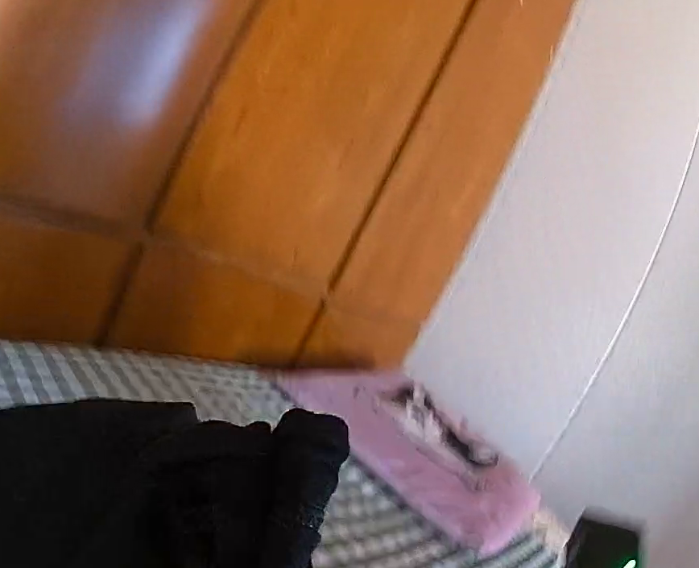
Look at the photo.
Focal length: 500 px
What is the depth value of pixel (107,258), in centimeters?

57.3 cm

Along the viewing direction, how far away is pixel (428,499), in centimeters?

53.5 cm

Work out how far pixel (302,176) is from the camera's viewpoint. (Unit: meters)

0.746 m

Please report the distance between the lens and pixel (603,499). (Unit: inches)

34.3 in

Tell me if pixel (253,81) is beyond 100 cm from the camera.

no

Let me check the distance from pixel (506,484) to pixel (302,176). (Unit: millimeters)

535 mm

